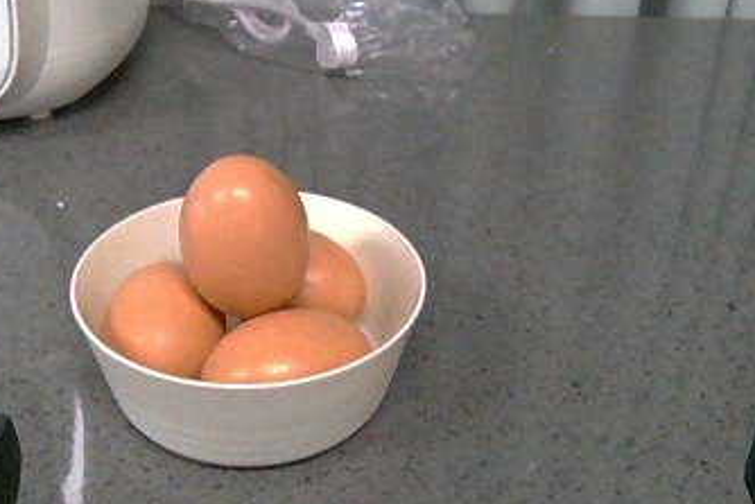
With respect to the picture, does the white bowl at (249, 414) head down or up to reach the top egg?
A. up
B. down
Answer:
A. up
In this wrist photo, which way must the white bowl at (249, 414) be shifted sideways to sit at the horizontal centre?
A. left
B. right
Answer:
B. right
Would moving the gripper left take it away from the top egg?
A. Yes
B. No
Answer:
B. No
